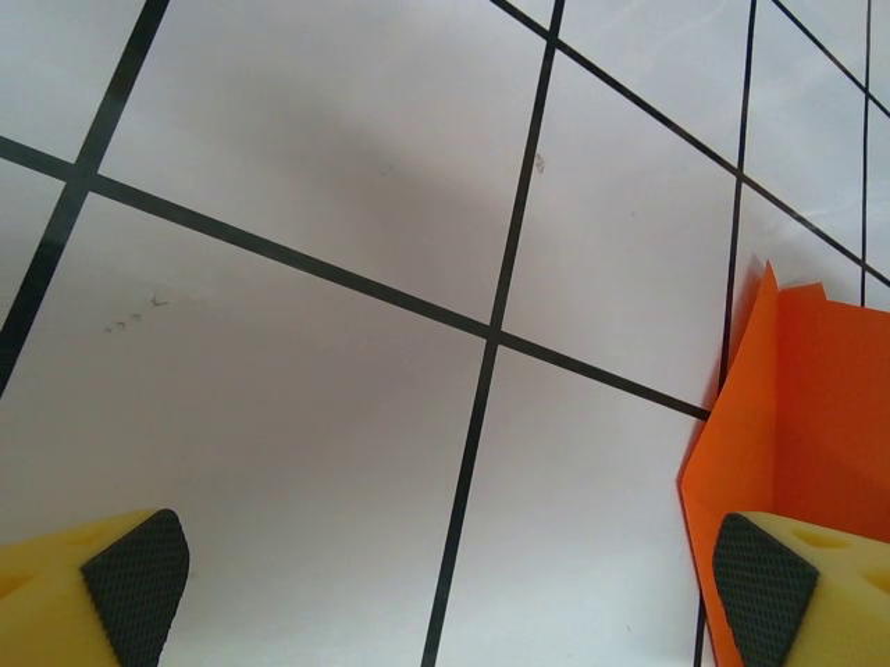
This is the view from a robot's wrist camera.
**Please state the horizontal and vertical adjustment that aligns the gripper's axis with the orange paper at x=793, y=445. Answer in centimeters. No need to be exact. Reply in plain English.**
The gripper should go 13 cm right and 6 cm down.

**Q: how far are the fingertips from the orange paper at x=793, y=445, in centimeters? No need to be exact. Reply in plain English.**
Something like 17 cm.

